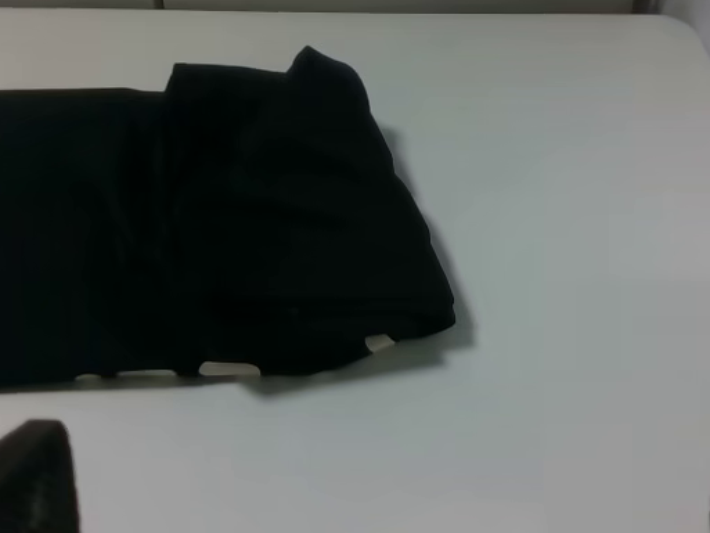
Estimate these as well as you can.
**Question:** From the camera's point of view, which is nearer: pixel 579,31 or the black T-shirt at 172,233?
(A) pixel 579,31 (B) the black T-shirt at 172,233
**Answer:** (B)

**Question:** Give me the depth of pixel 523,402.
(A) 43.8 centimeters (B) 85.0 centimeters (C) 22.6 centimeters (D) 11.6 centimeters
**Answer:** (A)

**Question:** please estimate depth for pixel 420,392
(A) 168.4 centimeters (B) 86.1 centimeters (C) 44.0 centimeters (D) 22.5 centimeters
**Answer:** (C)

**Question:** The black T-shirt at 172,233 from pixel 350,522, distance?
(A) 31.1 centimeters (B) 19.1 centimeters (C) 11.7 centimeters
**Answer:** (B)

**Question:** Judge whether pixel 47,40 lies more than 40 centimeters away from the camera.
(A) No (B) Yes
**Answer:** (B)

